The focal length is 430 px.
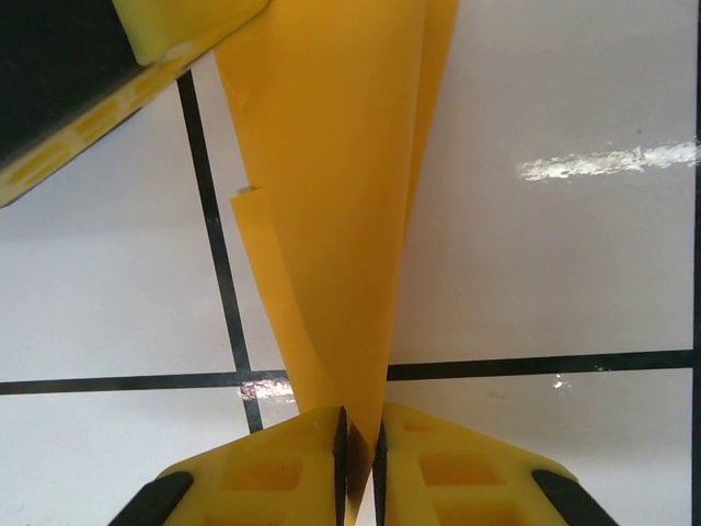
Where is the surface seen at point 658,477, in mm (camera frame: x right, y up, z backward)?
(67, -45, -93)

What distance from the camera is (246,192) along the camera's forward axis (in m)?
0.10

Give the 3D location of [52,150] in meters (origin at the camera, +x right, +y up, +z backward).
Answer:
(-0.043, 0.017, -0.061)

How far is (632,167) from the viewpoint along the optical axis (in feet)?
0.27

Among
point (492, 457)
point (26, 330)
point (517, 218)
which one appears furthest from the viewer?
point (26, 330)

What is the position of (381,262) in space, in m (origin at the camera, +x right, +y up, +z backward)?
(0.006, 0.001, -0.084)

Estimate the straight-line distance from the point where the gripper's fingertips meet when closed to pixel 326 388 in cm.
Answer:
1.1

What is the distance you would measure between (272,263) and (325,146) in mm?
29

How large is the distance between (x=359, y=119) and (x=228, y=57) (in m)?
0.03

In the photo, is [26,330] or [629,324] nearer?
[629,324]

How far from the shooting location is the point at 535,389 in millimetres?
94

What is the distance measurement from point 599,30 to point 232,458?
3.83 inches

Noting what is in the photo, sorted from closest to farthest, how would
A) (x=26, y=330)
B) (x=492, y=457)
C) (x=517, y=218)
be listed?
(x=492, y=457) → (x=517, y=218) → (x=26, y=330)

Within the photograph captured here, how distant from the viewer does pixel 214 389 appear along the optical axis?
0.363 feet

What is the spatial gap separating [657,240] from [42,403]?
0.16 m

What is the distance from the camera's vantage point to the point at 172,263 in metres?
0.10

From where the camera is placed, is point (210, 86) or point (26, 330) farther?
point (26, 330)

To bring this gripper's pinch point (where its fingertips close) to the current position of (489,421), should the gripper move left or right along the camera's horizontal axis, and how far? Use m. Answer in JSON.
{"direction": "right", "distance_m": 0.029}

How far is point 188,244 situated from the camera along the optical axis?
10.3 centimetres

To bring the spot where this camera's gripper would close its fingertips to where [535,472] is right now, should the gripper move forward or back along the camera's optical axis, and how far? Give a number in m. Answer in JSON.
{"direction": "back", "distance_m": 0.031}

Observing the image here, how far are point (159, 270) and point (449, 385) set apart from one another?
0.07 m

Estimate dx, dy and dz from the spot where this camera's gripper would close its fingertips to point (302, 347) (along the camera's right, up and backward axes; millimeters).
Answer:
(-13, 16, -4)

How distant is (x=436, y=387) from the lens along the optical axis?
3.88 inches

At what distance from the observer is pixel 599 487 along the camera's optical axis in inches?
3.78

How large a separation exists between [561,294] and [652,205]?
0.077 feet

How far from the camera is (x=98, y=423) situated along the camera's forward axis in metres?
0.12
